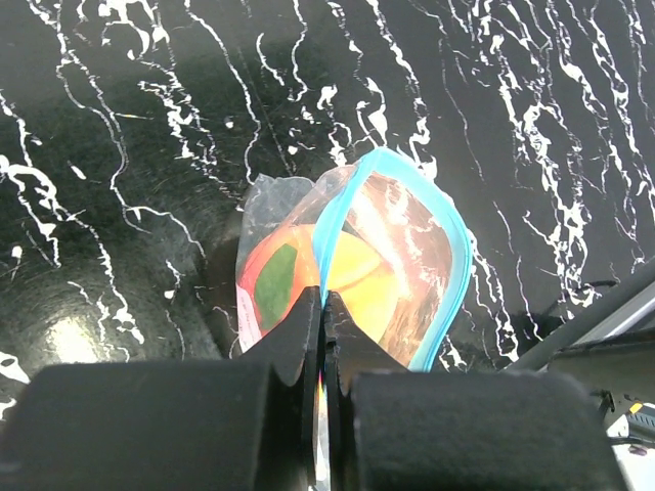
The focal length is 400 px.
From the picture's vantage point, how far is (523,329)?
0.384 meters

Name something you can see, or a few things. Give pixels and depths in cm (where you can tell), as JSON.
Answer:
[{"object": "food", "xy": [343, 268], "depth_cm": 16.7}, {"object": "zipper", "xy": [457, 256]}]

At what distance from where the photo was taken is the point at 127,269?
25.9 centimetres

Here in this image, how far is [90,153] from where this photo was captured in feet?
0.829

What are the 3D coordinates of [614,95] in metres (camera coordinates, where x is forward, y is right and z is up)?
(0.439, 0.318, 0.171)

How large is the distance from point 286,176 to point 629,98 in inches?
16.51

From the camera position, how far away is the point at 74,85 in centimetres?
25.0

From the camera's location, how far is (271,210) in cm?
29.4

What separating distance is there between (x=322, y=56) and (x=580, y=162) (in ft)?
0.973

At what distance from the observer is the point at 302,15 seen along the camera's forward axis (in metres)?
0.306

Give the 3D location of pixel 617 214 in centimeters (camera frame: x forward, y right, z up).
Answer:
(43.7, 32.0, 3.9)

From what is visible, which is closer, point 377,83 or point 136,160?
point 136,160

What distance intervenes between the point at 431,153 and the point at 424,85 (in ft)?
0.197

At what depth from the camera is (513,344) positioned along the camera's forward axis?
1.245 feet

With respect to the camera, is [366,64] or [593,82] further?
[593,82]

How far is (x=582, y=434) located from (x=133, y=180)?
281 mm

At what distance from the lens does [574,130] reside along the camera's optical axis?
0.415 metres

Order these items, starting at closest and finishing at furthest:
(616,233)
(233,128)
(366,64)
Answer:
(233,128)
(366,64)
(616,233)
